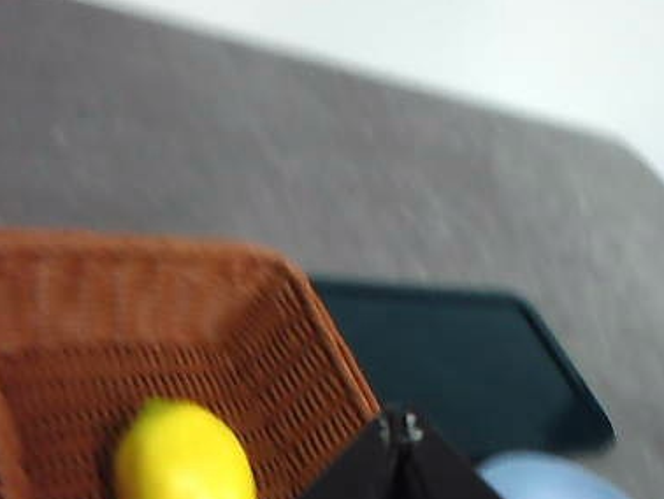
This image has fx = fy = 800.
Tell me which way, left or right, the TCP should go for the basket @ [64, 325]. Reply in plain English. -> From what I can see, left.
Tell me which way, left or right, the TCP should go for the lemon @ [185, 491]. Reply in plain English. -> From what I can see, left.
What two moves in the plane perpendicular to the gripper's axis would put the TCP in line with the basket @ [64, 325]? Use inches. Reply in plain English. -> It's 6.8 inches left and 3.8 inches down.
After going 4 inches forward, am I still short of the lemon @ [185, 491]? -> yes
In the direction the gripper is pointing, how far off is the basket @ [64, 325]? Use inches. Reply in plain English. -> Around 10.5 inches forward.
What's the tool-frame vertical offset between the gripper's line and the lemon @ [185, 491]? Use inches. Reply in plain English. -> I'd say 5.0 inches down.
